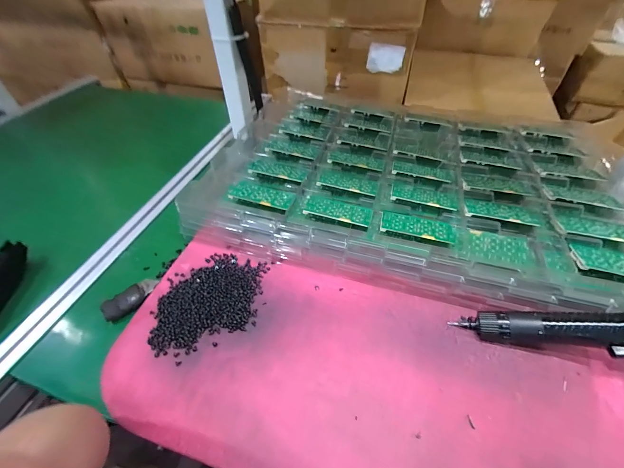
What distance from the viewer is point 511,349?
35.1 cm

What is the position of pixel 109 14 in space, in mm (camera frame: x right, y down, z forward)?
(-682, -741, 989)

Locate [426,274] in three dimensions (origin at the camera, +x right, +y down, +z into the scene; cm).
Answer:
(14.7, 5.2, 37.8)

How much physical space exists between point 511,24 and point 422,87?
435mm

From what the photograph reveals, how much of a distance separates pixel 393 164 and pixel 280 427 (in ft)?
1.354

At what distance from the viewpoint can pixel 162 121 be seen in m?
1.309

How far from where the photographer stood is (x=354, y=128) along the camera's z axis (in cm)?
59.9

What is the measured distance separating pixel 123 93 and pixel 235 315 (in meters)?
1.095

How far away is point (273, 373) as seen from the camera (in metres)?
0.338

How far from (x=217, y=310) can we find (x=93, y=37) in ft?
4.364

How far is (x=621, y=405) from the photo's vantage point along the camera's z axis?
306 mm

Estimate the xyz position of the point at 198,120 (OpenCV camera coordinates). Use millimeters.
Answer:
(-577, -577, 1491)

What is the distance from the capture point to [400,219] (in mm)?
408

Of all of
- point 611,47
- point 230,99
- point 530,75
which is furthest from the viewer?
point 611,47

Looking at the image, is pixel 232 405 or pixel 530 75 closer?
pixel 232 405

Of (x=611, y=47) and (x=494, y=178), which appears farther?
(x=611, y=47)

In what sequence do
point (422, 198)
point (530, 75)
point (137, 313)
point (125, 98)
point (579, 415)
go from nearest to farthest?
point (579, 415) → point (137, 313) → point (422, 198) → point (125, 98) → point (530, 75)

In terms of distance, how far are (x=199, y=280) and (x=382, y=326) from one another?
255 millimetres

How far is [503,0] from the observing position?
1.175m

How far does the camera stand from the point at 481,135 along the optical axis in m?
0.588

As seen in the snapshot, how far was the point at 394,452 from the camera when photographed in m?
0.285

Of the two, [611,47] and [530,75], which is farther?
[611,47]

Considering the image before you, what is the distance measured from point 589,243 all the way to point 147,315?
577 millimetres
